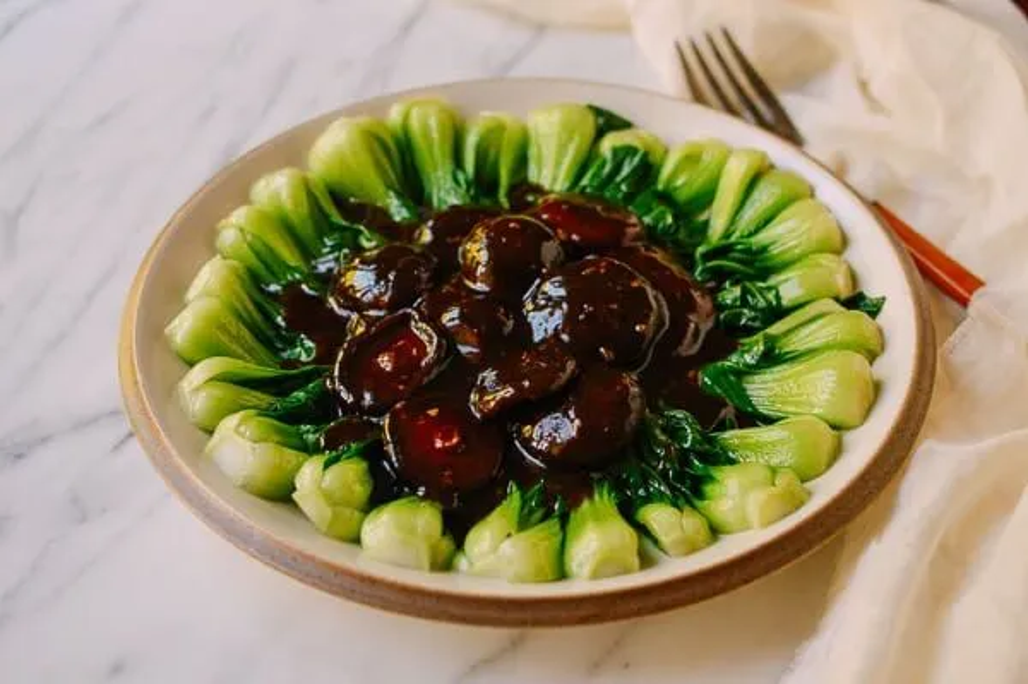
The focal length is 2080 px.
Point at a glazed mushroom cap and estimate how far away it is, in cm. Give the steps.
Pixel: (597, 311)
Opposite edges: (525, 299), (665, 324)
Size in the image = sqrt((665 - 525)^2 + (324 - 299)^2) = 142 px
Actual size ≈ 4.7 cm
Distance from the camera = focal length * actual size / size in the image = 2080 * 4.7 / 142 = 68.8 cm
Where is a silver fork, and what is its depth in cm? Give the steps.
Pixel: (775, 119)
Opposite edges: (675, 43), (970, 294)
Size in the image = sqrt((970 - 675)^2 + (294 - 43)^2) = 387 px
Actual size ≈ 16.1 cm
Distance from the camera = focal length * actual size / size in the image = 2080 * 16.1 / 387 = 86.5 cm
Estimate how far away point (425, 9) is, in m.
0.974
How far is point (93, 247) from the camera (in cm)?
82.0
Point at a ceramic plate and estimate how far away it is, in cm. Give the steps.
Pixel: (490, 594)
Opposite edges: (127, 395), (929, 388)
Size in the image = sqrt((929 - 127)^2 + (395 - 388)^2) = 802 px
Actual size ≈ 25.4 cm
Distance from the camera = focal length * actual size / size in the image = 2080 * 25.4 / 802 = 65.9 cm
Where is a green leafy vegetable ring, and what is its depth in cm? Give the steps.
Pixel: (665, 453)
Opposite edges: (172, 324), (881, 350)
Size in the image = sqrt((881 - 172)^2 + (350 - 324)^2) = 709 px
Actual size ≈ 24.3 cm
Distance from the camera = focal length * actual size / size in the image = 2080 * 24.3 / 709 = 71.3 cm
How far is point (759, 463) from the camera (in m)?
0.665
